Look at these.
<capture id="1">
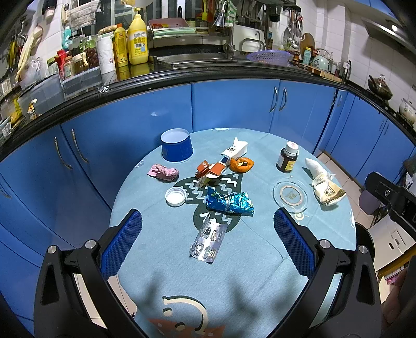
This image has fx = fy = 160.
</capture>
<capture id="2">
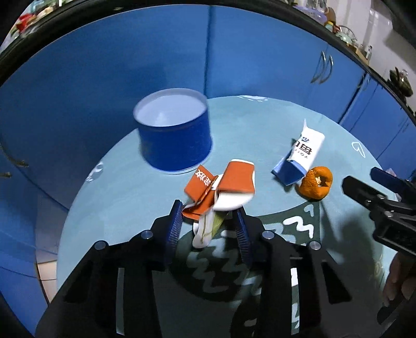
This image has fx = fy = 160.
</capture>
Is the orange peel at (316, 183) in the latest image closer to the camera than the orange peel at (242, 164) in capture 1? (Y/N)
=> Y
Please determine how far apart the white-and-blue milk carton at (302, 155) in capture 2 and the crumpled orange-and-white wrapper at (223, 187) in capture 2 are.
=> 9.6 centimeters
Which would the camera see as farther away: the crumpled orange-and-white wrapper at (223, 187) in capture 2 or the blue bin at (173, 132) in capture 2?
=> The blue bin
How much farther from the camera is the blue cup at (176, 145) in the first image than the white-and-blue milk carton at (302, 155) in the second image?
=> 21.8 centimeters
